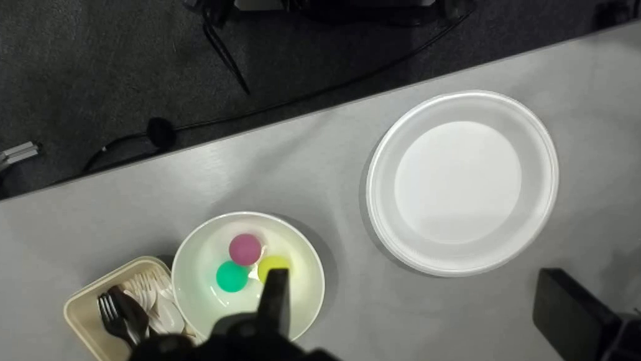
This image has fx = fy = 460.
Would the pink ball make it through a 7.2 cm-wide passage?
yes
